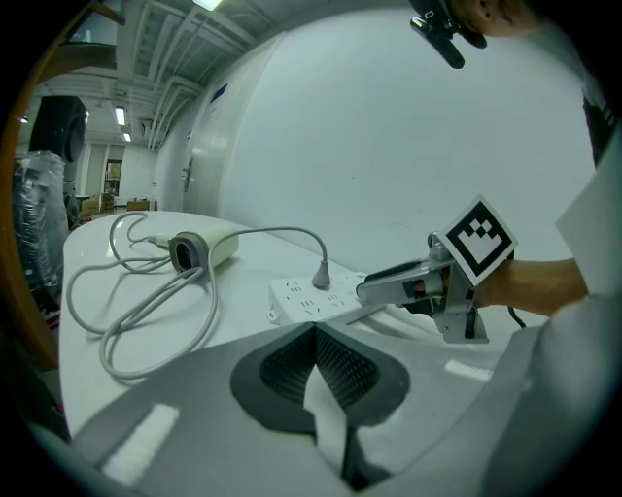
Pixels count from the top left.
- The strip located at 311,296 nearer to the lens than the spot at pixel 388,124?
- yes
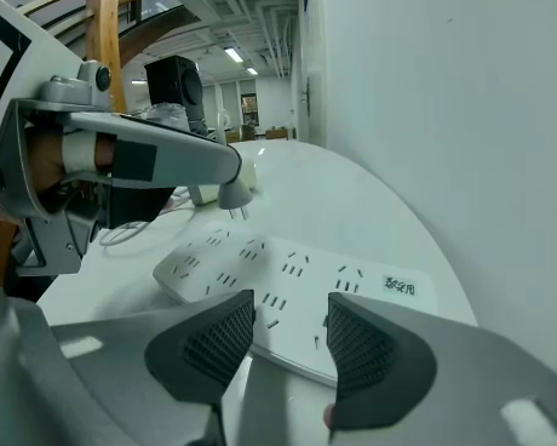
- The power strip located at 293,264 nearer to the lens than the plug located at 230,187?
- no
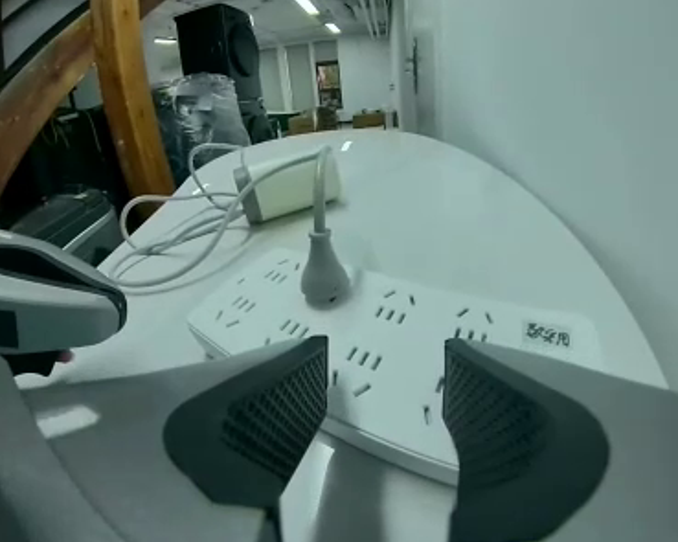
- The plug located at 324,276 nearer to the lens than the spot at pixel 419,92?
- yes
